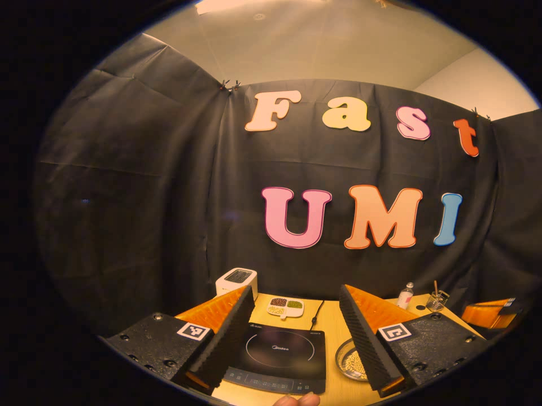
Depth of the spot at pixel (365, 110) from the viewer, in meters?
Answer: 0.636
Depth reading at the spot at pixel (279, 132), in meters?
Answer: 0.788
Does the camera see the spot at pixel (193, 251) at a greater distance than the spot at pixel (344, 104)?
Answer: Yes.
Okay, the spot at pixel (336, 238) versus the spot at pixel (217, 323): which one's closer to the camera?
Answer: spot at pixel (217, 323)
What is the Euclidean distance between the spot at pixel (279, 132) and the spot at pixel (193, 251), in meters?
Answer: 0.776
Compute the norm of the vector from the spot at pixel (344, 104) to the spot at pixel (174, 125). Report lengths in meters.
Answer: 0.790
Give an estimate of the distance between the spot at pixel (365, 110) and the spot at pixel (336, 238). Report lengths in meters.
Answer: 0.666
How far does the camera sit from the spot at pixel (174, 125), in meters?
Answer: 0.669
